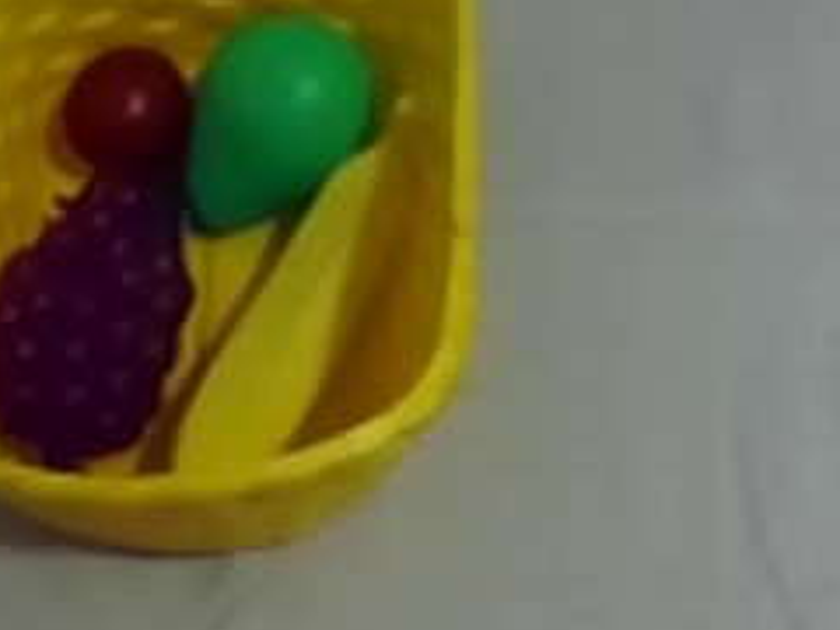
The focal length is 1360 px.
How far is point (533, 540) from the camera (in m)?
0.455
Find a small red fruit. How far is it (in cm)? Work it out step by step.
Pixel: (131, 99)
Edges: (64, 108), (190, 108)
Apparent size = 190 − 64 = 126 px
Physical size ≈ 4.6 cm
Depth = focal length × physical size / apparent size = 1360 × 4.6 / 126 = 49.7 cm
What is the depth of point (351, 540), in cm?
46.0
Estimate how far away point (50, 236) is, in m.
0.455
